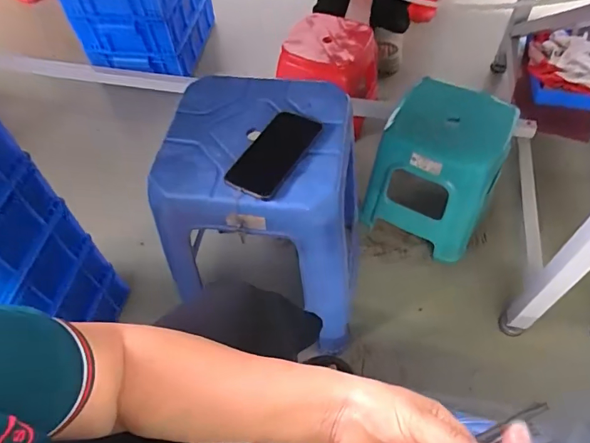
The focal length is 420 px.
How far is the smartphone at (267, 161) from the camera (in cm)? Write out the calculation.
Opposite edges: (303, 115), (244, 192)
Real size across the view ≈ 13.6 cm
Apparent size = √((303 - 244)² + (192 - 115)²) = 97 px
Distance = focal length · real size / apparent size = 420 · 13.6 / 97 = 58.9 cm
